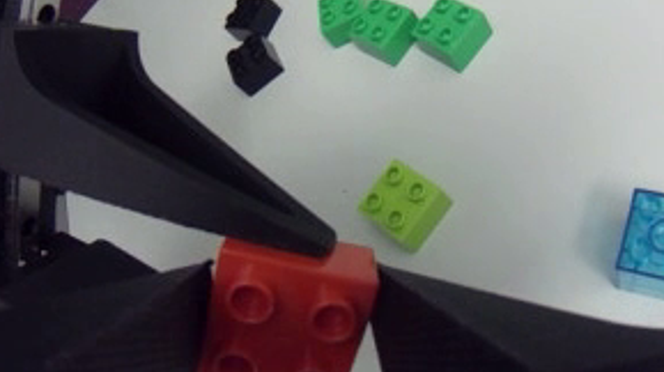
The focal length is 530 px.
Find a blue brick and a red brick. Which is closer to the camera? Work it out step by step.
Blue brick: pixel (662, 244), depth: about 14.6 cm
Red brick: pixel (290, 318), depth: about 9.8 cm
Compare the depths: 9.8 < 14.6
Closer to the camera: red brick
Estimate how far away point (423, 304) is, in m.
0.079
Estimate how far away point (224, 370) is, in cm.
10.0
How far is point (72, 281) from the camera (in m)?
0.134
